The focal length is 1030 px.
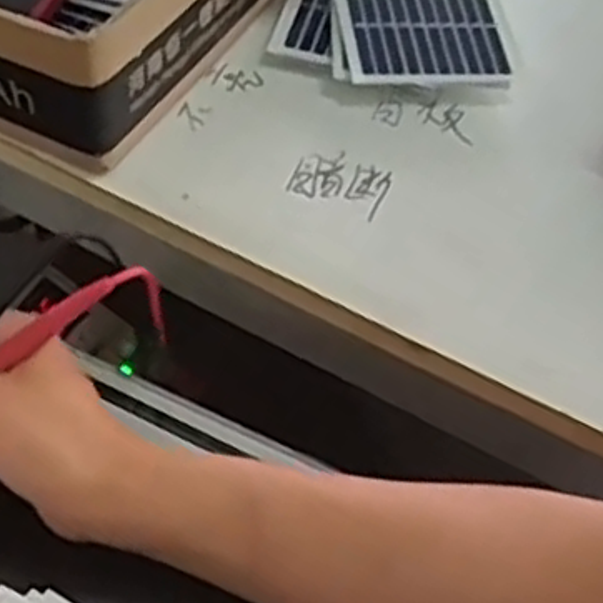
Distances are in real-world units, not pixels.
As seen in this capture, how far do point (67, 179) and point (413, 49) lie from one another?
188 mm

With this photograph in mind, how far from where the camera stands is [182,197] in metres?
0.473

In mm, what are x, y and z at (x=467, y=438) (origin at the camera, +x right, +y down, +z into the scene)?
(89, 74, 559)

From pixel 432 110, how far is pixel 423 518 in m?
0.228

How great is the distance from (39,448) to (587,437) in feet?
0.707

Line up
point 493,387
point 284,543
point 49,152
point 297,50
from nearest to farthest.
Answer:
point 284,543 → point 493,387 → point 49,152 → point 297,50

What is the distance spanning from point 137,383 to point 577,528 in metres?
0.207

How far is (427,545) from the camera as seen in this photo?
37.5 cm

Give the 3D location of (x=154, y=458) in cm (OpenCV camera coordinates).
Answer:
(-5.5, 5.9, 38.4)

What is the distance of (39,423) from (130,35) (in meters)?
0.172

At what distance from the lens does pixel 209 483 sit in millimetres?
380

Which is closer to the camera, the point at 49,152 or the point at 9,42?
the point at 9,42

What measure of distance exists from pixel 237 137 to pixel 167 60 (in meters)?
0.049

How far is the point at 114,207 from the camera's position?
1.562ft

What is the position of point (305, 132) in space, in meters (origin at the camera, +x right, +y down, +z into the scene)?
(0.002, -0.082, 0.504)

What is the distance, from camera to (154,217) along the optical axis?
1.537 ft

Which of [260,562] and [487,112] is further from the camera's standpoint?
[487,112]

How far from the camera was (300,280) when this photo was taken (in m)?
0.448

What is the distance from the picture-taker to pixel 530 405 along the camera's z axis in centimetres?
42.7

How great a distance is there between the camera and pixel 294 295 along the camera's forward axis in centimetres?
45.4

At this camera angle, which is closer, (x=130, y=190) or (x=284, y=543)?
(x=284, y=543)

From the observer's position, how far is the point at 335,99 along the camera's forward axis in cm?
52.3

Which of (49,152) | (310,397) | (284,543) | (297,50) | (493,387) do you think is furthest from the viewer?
(310,397)
